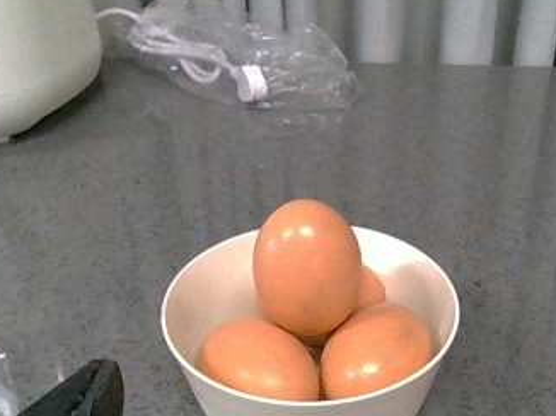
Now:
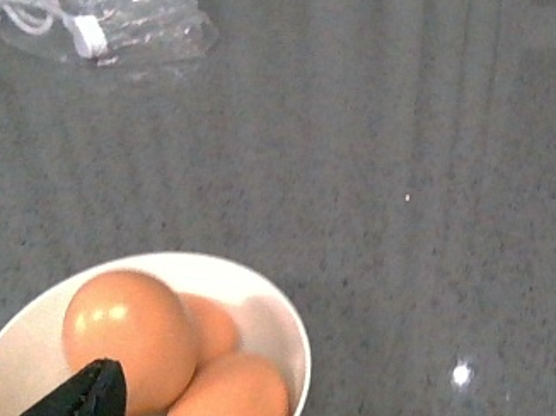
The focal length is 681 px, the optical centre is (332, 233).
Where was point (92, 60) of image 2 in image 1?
[252, 103]
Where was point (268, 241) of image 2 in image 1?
hidden
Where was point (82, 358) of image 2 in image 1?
[270, 271]
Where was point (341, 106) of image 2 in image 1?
[474, 153]
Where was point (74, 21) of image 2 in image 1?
[241, 69]
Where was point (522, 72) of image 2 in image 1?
out of view
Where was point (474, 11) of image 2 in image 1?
out of view
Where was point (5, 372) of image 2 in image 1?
[192, 293]
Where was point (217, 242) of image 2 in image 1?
hidden
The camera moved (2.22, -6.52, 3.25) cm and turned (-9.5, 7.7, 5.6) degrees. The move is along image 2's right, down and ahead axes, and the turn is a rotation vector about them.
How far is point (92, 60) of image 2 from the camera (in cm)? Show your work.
Same point in image 1: (252, 103)
Lens distortion: small
Without the rotation = (252, 103) rotated by (9.5, -7.7, -5.6) degrees = (132, -10)
Disparity in y = -10 - 60 = -70 px
Pixels from centre = -10 - 233 = -243 px
Depth = (focal length * move down - pixels from centre * move ahead) / disparity = (681 * (-6.52) - (-243) * 3.25) / (-70) = (-4440.12 - (-789.75)) / (-70) = -3650.37 / (-70) = 52.1 cm
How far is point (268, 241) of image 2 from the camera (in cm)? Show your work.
Same point in image 1: hidden, so can't triangulate
Depth by eye ≈ 36.9 cm
